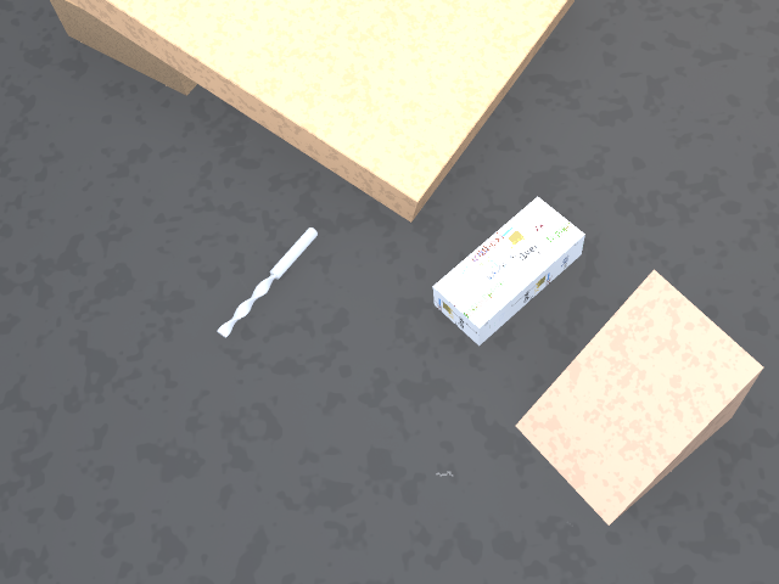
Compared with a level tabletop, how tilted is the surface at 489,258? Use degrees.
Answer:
0
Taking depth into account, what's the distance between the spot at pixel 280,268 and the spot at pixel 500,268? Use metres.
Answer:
0.092
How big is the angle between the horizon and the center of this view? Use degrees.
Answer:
61
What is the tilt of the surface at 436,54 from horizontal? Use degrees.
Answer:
13
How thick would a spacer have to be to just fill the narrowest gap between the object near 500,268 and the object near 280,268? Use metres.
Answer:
0.060
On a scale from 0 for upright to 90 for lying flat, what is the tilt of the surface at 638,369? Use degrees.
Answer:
54
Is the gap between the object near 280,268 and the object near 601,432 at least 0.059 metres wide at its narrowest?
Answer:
yes
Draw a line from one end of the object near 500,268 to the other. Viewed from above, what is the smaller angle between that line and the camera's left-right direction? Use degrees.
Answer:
42
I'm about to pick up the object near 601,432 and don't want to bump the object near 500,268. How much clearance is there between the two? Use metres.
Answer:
0.034
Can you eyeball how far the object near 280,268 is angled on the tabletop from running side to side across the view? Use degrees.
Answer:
53
